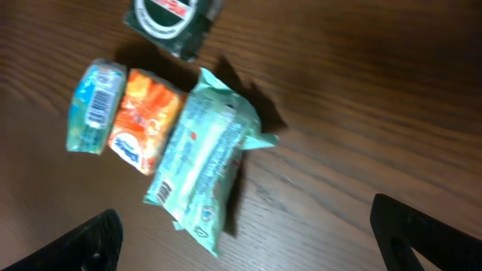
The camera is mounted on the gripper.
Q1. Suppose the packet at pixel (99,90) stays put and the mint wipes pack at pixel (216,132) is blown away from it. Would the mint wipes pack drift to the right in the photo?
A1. yes

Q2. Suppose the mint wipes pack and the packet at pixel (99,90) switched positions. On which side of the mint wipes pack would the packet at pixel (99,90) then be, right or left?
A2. right

